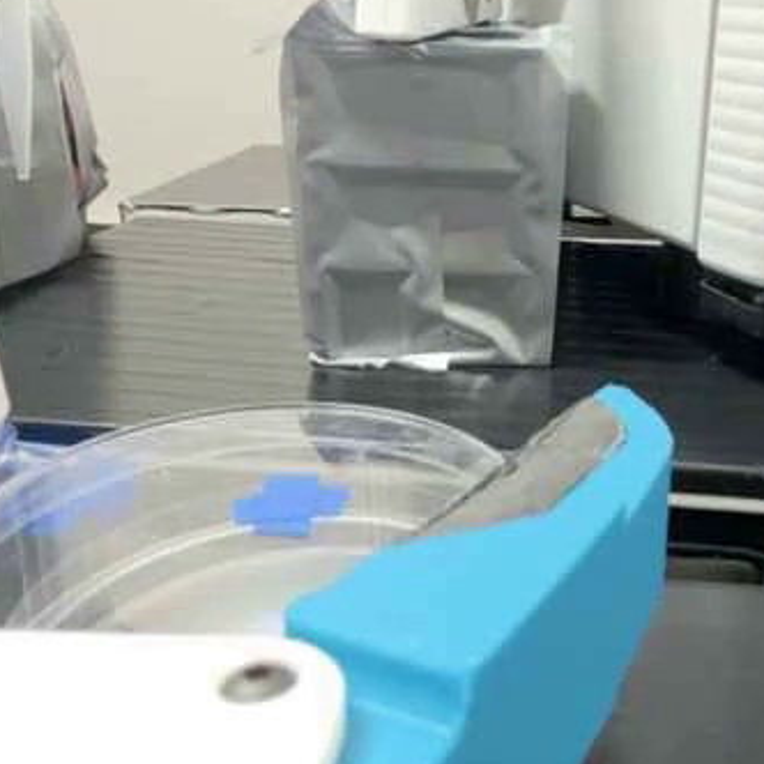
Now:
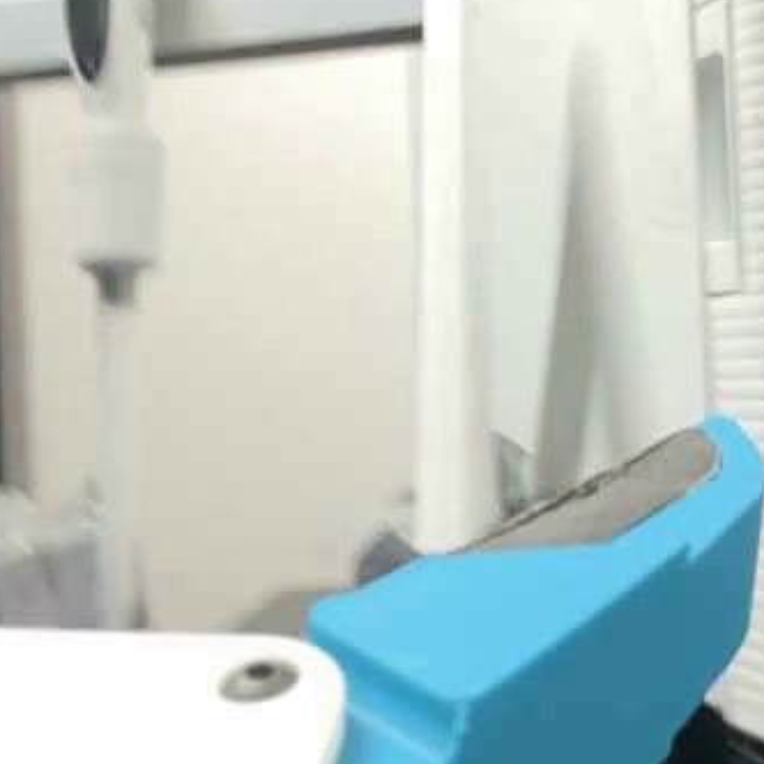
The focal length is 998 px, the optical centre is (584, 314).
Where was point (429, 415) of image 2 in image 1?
out of view
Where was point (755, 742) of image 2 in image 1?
[725, 281]
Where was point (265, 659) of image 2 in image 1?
on the gripper
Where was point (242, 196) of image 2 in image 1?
out of view
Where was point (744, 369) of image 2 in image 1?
out of view
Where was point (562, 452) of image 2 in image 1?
out of view
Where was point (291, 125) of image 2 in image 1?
out of view
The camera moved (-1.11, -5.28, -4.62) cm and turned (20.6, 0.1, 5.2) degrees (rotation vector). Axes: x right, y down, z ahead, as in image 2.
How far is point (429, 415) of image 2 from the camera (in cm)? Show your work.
Match in image 1: out of view, so can't triangulate
Estimated depth: about 38.1 cm
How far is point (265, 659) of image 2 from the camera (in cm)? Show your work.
Match in image 1: it moves with the camera, so can't triangulate
Estimated depth: about 7.1 cm
